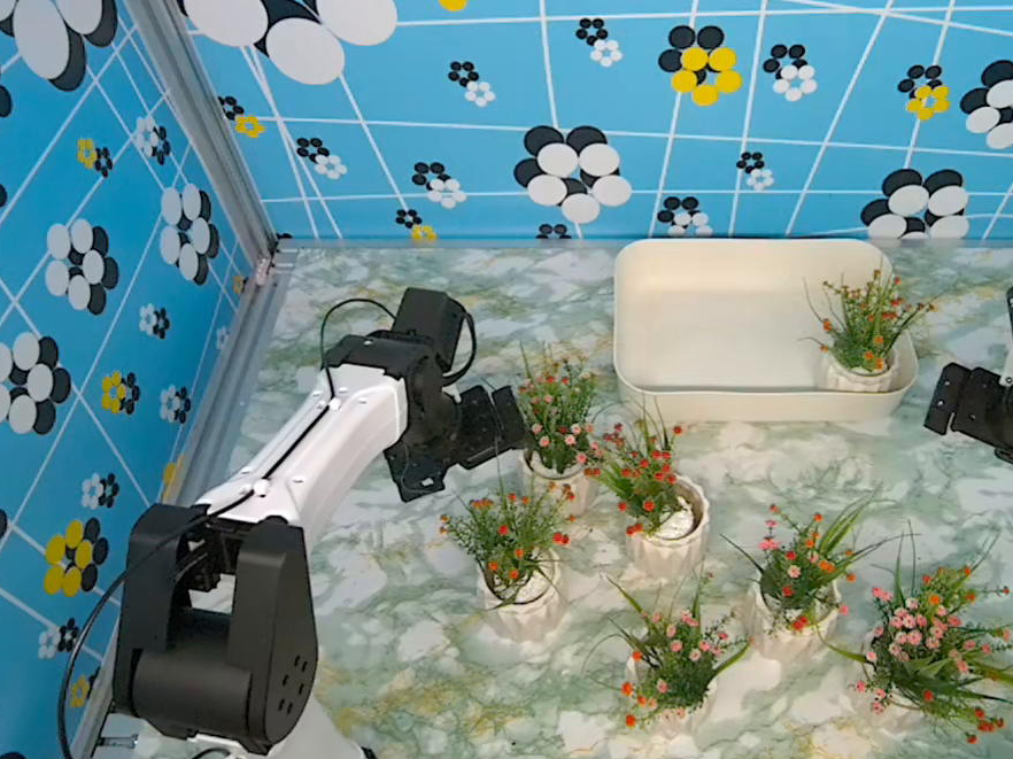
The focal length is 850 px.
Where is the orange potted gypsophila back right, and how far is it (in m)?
(866, 320), 0.997 m
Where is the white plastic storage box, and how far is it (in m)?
(712, 333), 1.118 m
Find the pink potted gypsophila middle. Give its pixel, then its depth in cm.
(796, 601), 78.5 cm
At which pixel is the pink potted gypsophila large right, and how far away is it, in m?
(933, 649), 0.716 m
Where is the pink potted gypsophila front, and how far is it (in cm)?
(677, 653), 73.6 cm
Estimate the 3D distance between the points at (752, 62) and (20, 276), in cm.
81.7
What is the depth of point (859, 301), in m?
1.002
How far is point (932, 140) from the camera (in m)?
1.124
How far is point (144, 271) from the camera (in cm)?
97.5
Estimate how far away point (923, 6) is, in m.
0.986
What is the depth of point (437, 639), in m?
0.880
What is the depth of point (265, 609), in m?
0.456
